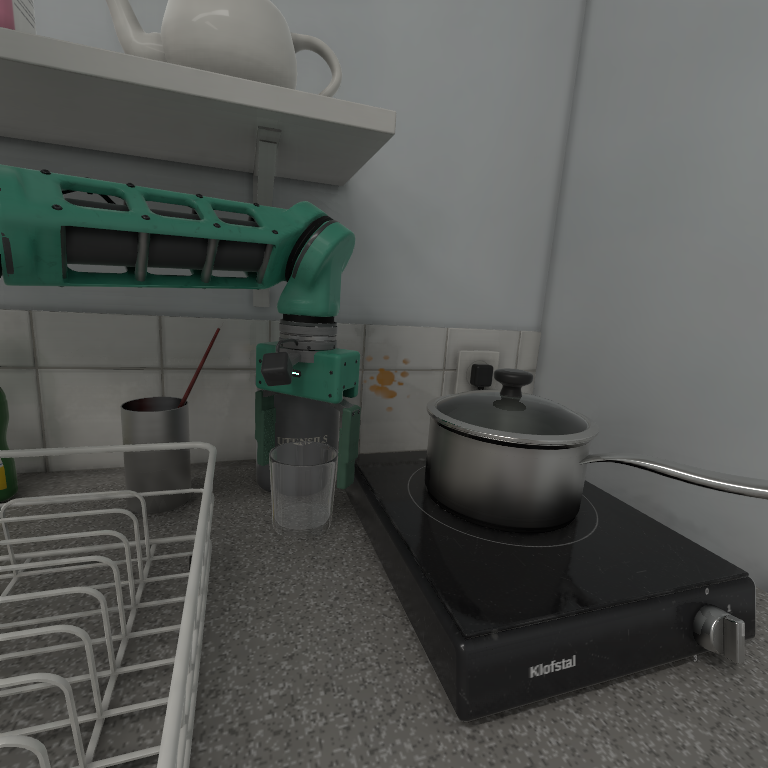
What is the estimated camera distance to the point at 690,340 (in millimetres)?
543

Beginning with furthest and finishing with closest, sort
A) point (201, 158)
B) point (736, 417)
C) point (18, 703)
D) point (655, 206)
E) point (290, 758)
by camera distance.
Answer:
point (655, 206) > point (201, 158) > point (736, 417) > point (18, 703) > point (290, 758)

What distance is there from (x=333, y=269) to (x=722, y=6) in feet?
1.871

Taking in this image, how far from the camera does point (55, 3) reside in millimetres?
502

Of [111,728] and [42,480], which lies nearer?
[111,728]

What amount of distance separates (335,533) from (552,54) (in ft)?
2.724

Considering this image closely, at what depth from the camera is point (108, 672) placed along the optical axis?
0.287 metres

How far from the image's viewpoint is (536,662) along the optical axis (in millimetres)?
291

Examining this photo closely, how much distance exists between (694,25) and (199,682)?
2.901 feet

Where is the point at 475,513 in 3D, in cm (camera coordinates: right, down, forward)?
(8.9, 12.6, 40.9)

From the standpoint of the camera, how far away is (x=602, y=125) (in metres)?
0.673

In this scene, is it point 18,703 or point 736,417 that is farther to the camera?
point 736,417

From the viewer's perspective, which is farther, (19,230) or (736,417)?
(736,417)

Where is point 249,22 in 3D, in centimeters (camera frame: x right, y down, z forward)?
(-13.0, -34.9, 40.7)

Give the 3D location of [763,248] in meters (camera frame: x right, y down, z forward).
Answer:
(0.420, -0.150, 0.466)

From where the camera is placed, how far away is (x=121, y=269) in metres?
0.581

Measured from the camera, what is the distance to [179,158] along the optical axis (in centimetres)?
55.4

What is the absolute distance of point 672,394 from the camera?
0.566m

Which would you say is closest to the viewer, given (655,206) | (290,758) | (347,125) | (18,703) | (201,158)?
(290,758)

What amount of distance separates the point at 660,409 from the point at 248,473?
601mm

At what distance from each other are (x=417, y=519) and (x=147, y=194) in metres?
0.370

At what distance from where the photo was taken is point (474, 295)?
2.484 ft

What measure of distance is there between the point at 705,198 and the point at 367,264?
458mm
